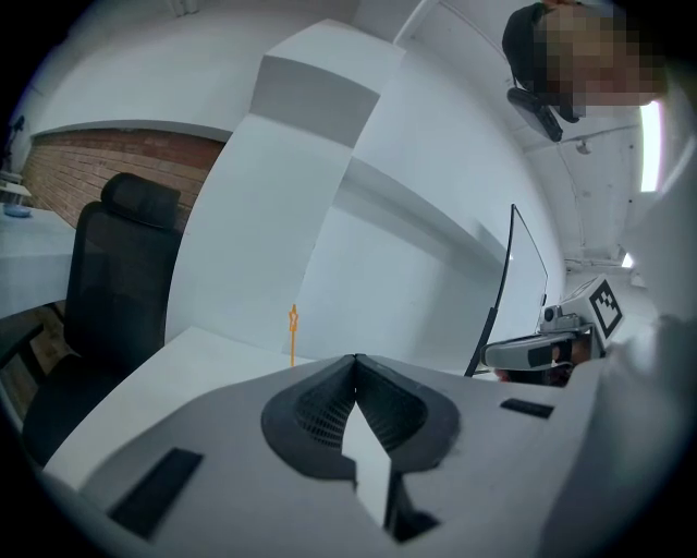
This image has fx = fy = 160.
<question>Camera-to-point (211, 183) range? Measure in inches. Round it.</question>
<answer>about 14 inches</answer>
<question>How far is point (338, 167) from where the picture was taken? Measure in inches. Round it.</question>
<answer>about 19 inches</answer>
<question>Point (425, 265) and point (246, 207): which one is nearer to the camera?</question>
<answer>point (246, 207)</answer>
<question>Estimate the camera's range to point (325, 195). Measure in inches. Round it.</question>
<answer>about 19 inches</answer>
